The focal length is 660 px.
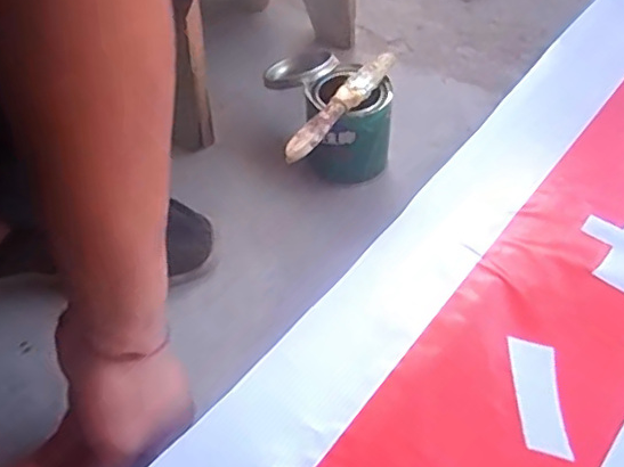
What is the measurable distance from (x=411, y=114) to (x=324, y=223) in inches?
7.97

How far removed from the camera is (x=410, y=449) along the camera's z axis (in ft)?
1.309

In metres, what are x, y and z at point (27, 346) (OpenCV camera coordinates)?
(-0.211, 0.083, 0.525)

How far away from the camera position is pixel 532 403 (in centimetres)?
41.6

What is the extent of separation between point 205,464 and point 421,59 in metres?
0.554

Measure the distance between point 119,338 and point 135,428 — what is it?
58 mm

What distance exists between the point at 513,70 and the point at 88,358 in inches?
23.19

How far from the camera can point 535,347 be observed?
17.08 inches

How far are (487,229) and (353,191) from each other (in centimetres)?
17.4

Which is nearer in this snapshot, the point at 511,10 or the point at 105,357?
the point at 105,357

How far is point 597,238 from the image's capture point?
18.71 inches

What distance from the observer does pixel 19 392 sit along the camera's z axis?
1.657ft

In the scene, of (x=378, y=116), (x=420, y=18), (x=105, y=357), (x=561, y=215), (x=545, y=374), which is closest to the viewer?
(x=105, y=357)

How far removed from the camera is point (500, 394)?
422 mm

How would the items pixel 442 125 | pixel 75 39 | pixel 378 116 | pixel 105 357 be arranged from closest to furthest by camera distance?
pixel 75 39 → pixel 105 357 → pixel 378 116 → pixel 442 125

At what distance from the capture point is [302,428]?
0.413m

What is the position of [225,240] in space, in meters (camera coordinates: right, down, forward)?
(-0.073, 0.005, 0.586)

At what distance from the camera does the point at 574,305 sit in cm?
45.1

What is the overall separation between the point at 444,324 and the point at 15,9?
0.312 m

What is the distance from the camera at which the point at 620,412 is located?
1.344 feet

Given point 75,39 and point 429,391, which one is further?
point 429,391

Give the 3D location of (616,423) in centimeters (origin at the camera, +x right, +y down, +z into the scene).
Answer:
(18.8, 11.6, 40.6)
